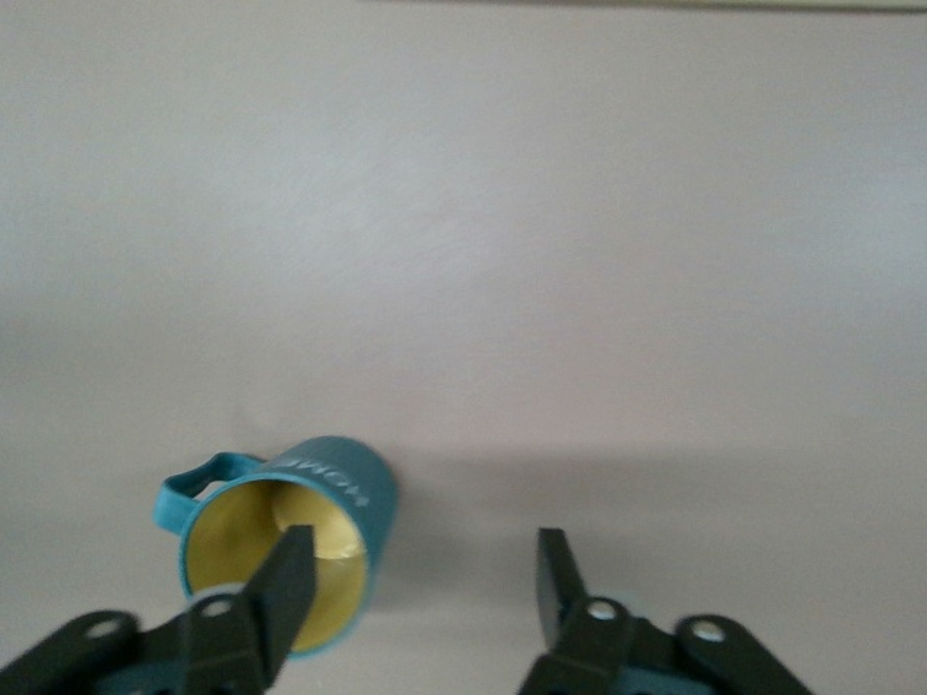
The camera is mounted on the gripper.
Q: Horizontal alignment with the cup at (348, 491) requires moving which way, left or right?
A: Looks like left.
Q: How far ahead of the fingertips, along the gripper's axis, is the cup at (348, 491)? Measure in m.
A: Roughly 0.093 meters ahead of the tips.
